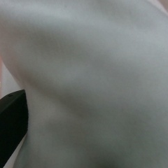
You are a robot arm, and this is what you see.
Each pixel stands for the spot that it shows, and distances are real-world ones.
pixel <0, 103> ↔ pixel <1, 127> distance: 13 mm.
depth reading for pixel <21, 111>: 81 mm.
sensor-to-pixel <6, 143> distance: 69 mm.
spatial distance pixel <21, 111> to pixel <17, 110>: 4 mm.
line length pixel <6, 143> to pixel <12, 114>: 13 mm.
